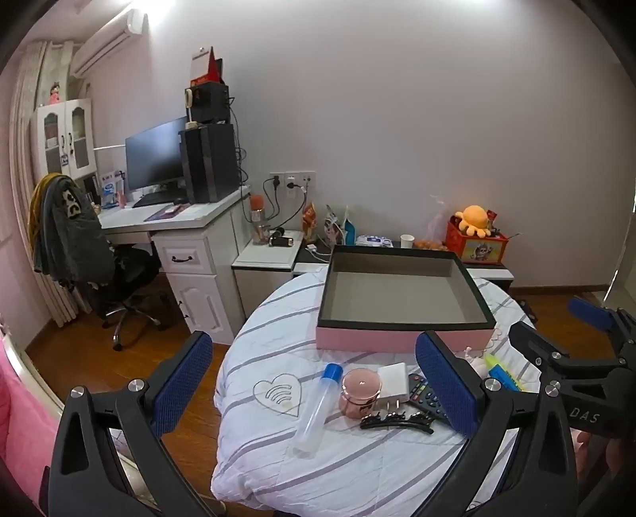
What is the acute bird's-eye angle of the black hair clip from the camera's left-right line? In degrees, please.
13
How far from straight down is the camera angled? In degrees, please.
60
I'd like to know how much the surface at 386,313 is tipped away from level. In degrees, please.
1
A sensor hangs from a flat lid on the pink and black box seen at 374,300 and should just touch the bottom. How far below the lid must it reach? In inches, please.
2.1
